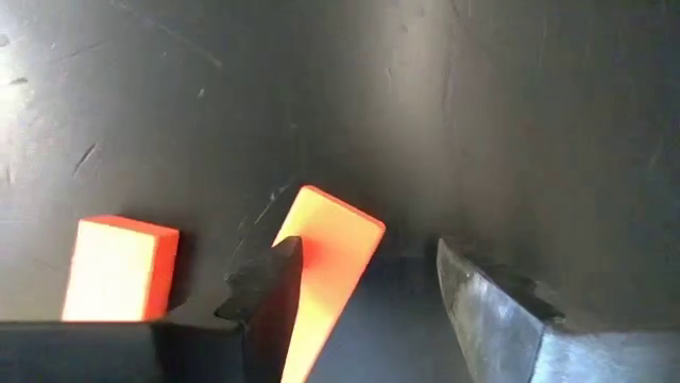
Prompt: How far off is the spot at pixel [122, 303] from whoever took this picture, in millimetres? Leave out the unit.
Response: 109

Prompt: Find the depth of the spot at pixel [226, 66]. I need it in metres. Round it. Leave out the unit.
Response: 0.12

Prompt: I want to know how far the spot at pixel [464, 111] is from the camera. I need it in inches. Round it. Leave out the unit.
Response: 4

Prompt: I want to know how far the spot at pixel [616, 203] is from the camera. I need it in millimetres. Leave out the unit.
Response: 109

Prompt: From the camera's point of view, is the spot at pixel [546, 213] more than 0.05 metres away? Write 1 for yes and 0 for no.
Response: 1

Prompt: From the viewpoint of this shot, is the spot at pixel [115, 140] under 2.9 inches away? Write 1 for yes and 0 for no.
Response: 0

